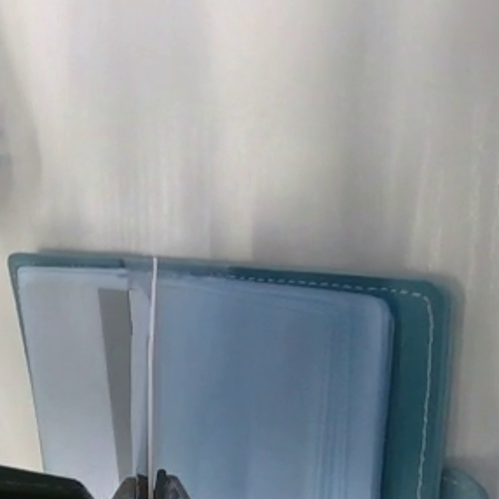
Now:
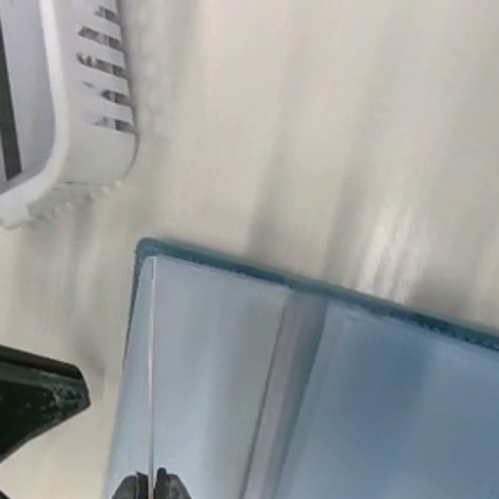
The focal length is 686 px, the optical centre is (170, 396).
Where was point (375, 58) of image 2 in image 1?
[142, 34]
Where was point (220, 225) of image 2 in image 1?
[70, 228]
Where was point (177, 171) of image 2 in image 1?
[26, 187]
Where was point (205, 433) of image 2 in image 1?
[101, 428]
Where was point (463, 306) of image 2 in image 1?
[268, 249]
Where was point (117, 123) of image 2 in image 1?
out of view
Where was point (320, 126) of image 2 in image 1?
[117, 111]
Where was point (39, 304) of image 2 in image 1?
out of view
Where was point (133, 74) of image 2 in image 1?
out of view
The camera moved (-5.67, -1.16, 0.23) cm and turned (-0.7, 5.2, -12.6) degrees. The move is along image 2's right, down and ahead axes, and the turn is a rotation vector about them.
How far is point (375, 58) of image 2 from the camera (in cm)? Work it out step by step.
Match in image 1: (142, 34)
Lens distortion: small
With the camera's turn undone = (142, 34) rotated by (0.7, -5.2, 12.6) degrees = (161, 18)
Parallax in x = 161 - 375 = -214 px
Pixels from centre = 161 - 170 = -9 px
Depth = (focal length · move right - pixels from centre · move ahead) / parallax = (686 · (-5.67) - (-9) · 0.23) / (-214) = (-3889.62 - (-2.07)) / (-214) = -3887.55 / (-214) = 18.2 cm
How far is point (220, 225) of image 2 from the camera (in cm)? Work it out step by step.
Match in image 1: (70, 228)
Lens distortion: small
With the camera's turn undone = (70, 228) rotated by (0.7, -5.2, 12.6) degrees = (47, 192)
Parallax in x = 47 - 220 = -173 px
Pixels from centre = 47 - 170 = -123 px
Depth = (focal length · move right - pixels from centre · move ahead) / parallax = (686 · (-5.67) - (-123) · 0.23) / (-173) = (-3889.62 - (-28.29)) / (-173) = -3861.33 / (-173) = 22.3 cm
